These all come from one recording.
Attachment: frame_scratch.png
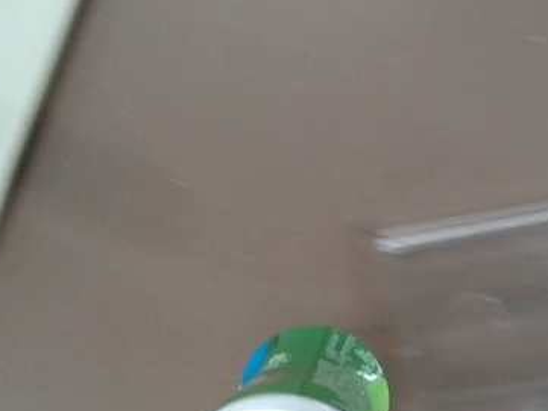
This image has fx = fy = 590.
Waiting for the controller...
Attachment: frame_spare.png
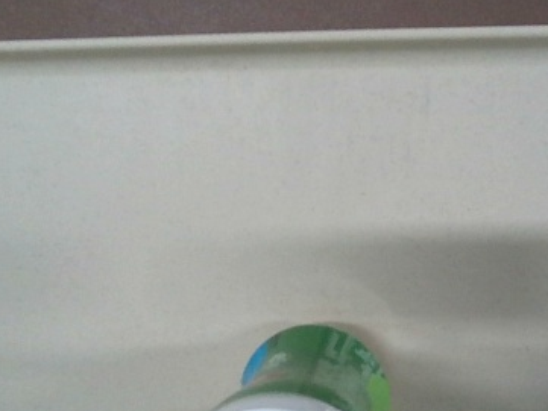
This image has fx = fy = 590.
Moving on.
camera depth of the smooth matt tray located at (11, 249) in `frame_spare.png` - 22.2 cm
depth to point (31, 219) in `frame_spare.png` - 22.0 cm
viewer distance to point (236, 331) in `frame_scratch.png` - 43.1 cm
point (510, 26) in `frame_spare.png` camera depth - 18.7 cm
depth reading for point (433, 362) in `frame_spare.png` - 19.9 cm
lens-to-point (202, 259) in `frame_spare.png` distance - 21.0 cm
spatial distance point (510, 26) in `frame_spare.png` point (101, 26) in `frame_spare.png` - 13.6 cm
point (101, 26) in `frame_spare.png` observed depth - 21.0 cm
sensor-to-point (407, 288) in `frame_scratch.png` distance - 40.0 cm
